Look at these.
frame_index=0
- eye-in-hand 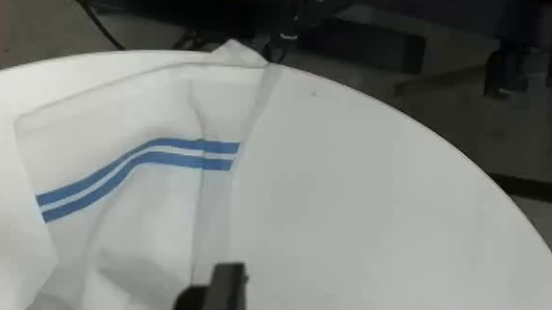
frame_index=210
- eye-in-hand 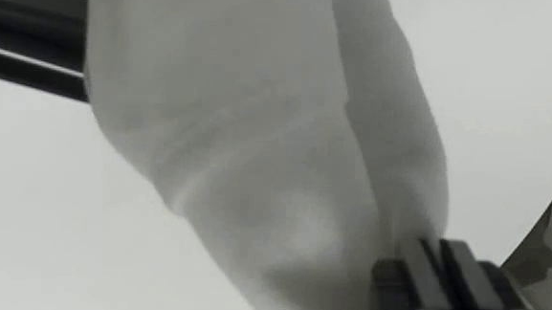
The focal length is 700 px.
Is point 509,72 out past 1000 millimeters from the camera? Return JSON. {"answer": false}
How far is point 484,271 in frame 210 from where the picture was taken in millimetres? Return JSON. {"answer_mm": 150}
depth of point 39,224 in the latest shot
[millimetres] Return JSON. {"answer_mm": 643}
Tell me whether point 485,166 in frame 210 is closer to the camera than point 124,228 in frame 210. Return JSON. {"answer": false}
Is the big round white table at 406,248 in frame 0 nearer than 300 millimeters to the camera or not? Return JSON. {"answer": false}
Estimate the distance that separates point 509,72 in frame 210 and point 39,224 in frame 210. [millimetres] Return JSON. {"answer_mm": 492}
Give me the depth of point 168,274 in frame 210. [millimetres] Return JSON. {"answer_mm": 723}
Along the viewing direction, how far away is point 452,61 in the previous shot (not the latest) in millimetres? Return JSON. {"answer_mm": 1390}
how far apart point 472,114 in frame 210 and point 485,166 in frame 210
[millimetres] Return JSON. {"answer_mm": 79}
